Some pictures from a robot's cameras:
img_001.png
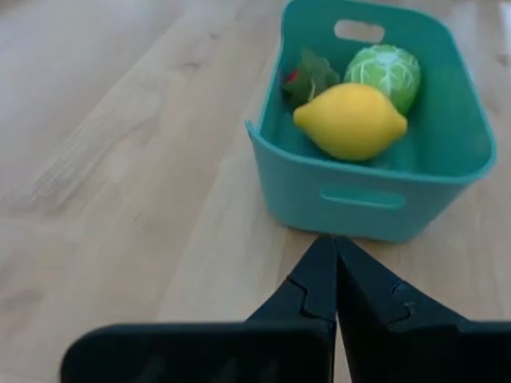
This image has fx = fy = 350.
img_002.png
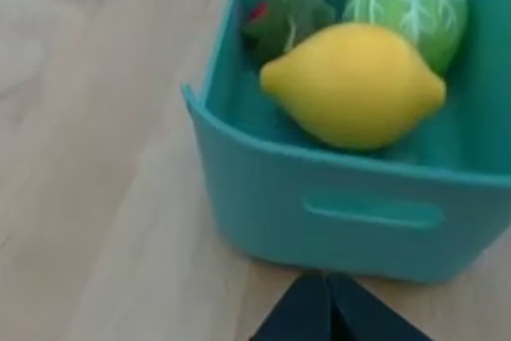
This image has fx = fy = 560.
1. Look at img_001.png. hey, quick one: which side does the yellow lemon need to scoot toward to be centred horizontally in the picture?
left
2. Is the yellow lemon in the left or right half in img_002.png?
right
